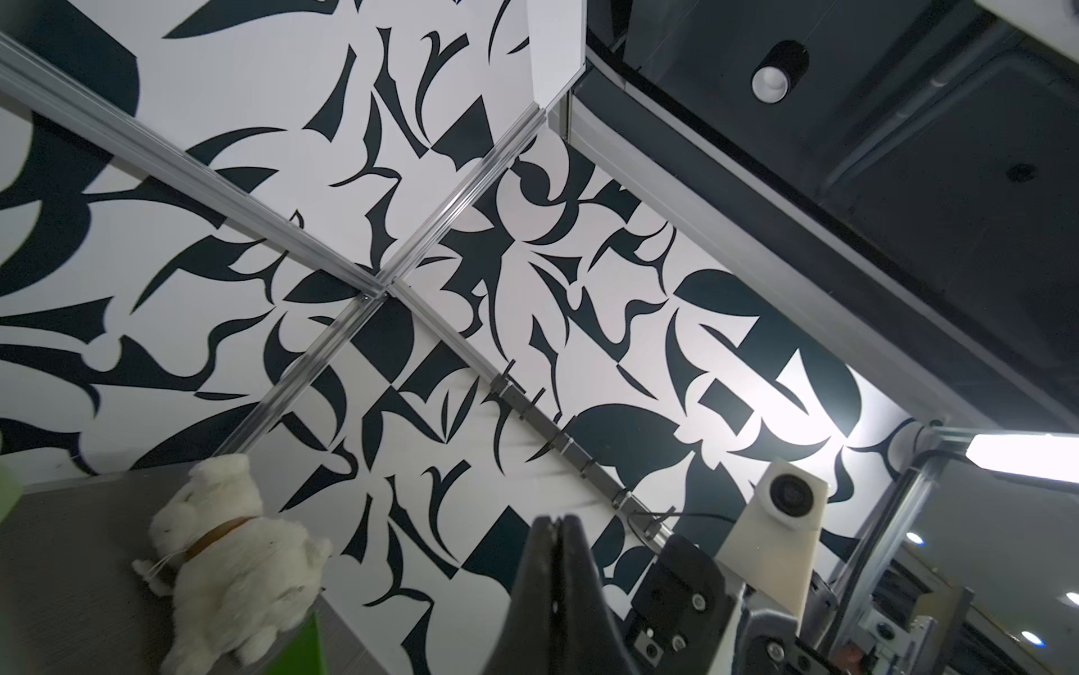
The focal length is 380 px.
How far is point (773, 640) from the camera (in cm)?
18.5
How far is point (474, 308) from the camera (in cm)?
81.3
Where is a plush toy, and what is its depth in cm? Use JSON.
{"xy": [249, 561], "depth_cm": 47.2}
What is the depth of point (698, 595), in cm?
19.5
